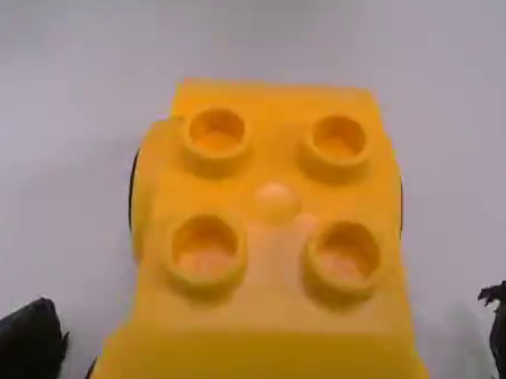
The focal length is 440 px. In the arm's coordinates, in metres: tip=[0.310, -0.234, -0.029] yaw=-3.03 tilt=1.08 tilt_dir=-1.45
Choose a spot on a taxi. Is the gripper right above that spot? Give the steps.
Taxi: pixel (272, 259)
Spot straight below the gripper: (277, 322)
Gap right in the picture ~ 0.000 m
Gap up in the picture ~ -0.001 m
Picture right, in the arm's axes = (cos(yaw), sin(yaw)) = (cos(-3.03), sin(-3.03)) = (-0.994, -0.111)
Picture up, in the arm's axes = (-sin(yaw), cos(yaw)) = (0.111, -0.994)
Move = gap right * picture right + gap up * picture up = 0.000 * (-0.994, -0.111) + (-0.001) * (0.111, -0.994) = (0.000, 0.001) m
Goal = tip + move = (0.310, -0.234) + (0.000, 0.001) = (0.310, -0.233) m
Length of the move = sqrt(0.000**2 + 0.001**2) = 0.001 m
Lined up (within 0.02 m)? 0.001 < 0.02, so yes
